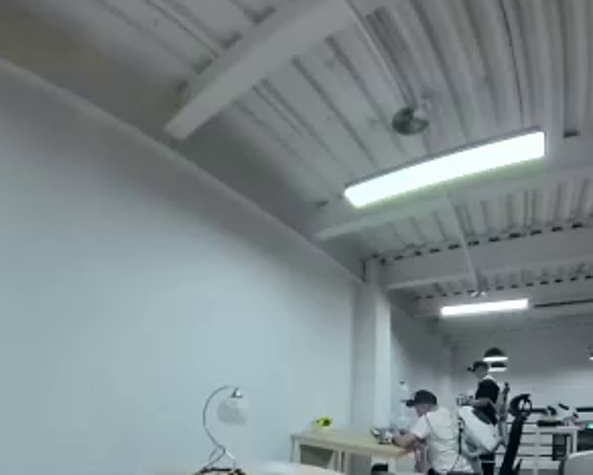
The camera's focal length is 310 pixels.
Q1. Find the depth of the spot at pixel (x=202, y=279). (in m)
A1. The camera is separated from the spot at pixel (x=202, y=279) by 2.045 meters.

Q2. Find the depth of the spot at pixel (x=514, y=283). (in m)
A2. The camera is separated from the spot at pixel (x=514, y=283) by 4.707 meters.

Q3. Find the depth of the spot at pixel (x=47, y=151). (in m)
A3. The camera is separated from the spot at pixel (x=47, y=151) by 1.401 meters.

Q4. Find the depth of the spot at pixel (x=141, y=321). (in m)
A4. The camera is separated from the spot at pixel (x=141, y=321) by 1.588 meters.

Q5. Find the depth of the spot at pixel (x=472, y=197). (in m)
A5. The camera is separated from the spot at pixel (x=472, y=197) by 2.351 meters.

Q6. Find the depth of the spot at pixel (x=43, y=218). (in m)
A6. The camera is separated from the spot at pixel (x=43, y=218) by 1.310 meters.

